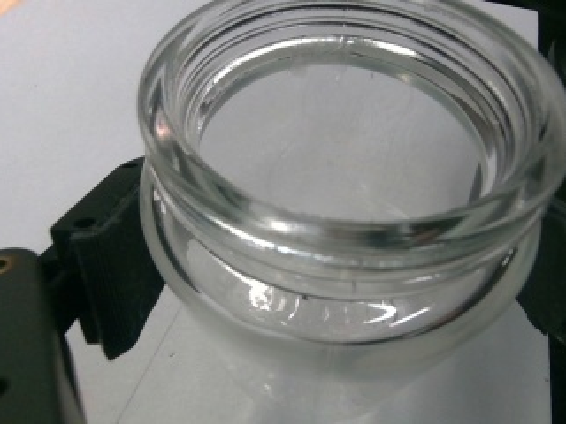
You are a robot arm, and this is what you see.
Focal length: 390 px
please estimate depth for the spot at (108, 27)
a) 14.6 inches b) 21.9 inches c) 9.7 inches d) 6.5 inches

a) 14.6 inches

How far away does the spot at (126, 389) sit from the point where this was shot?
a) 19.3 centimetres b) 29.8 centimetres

a) 19.3 centimetres

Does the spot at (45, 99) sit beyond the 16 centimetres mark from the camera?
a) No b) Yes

b) Yes

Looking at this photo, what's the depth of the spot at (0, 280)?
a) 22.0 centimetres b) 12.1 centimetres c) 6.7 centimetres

c) 6.7 centimetres

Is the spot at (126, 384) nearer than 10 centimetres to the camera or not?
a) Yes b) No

b) No

